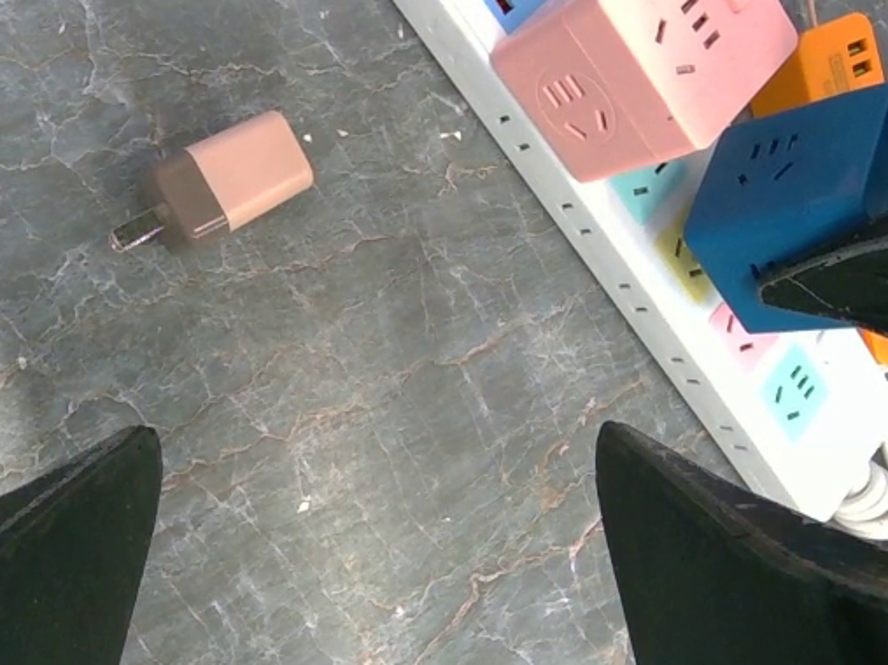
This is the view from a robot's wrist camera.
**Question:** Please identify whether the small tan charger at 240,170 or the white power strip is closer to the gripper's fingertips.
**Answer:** the small tan charger

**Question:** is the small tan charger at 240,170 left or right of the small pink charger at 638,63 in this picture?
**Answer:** left

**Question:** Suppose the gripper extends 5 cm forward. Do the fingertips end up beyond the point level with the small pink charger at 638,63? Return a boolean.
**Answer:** false

